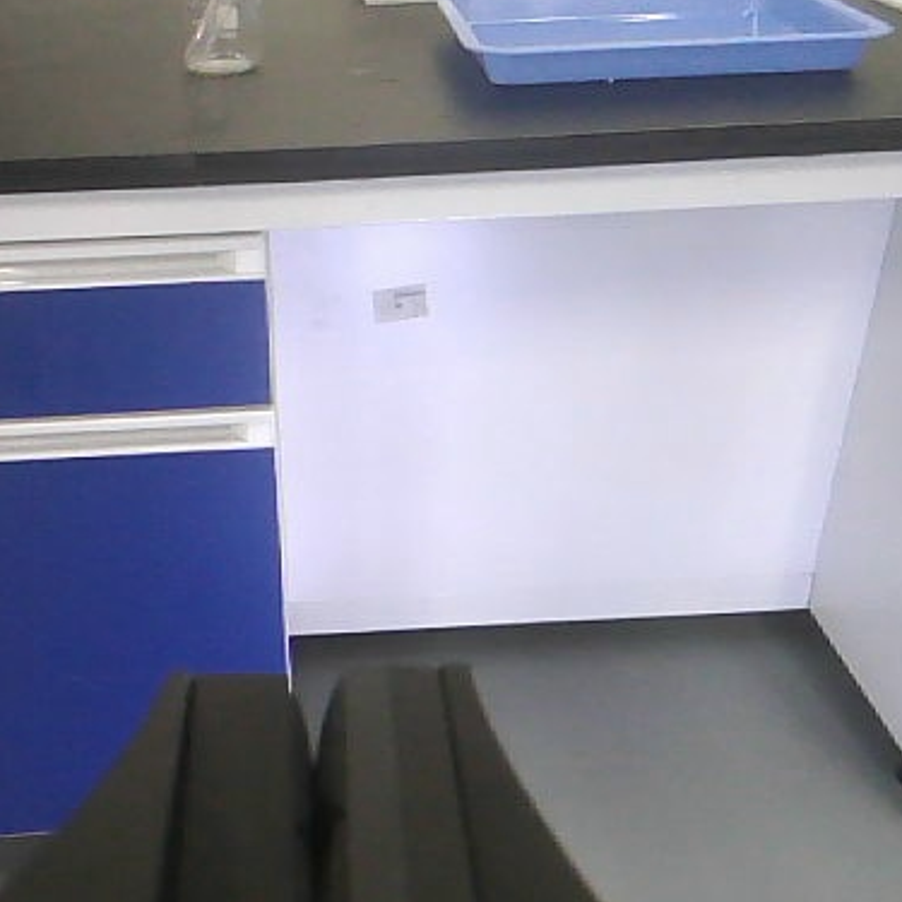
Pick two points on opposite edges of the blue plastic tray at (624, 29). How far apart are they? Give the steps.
Actual size ≈ 32.6 cm
Edges: (457, 37), (875, 19)
Size in pixels = sqrt((875 - 457)^2 + (37 - 19)^2) = 418 px
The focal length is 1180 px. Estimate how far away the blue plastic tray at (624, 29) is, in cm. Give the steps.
Distance = focal length * actual size / size in pixels = 1180 * 32.6 / 418 = 92.0 cm
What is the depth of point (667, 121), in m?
0.835
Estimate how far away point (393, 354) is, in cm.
129.6
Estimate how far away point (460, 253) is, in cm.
124.2
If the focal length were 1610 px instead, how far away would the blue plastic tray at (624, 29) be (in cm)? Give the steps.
Distance = focal length * actual size / size in pixels = 1610 * 32.6 / 418 = 125.6 cm
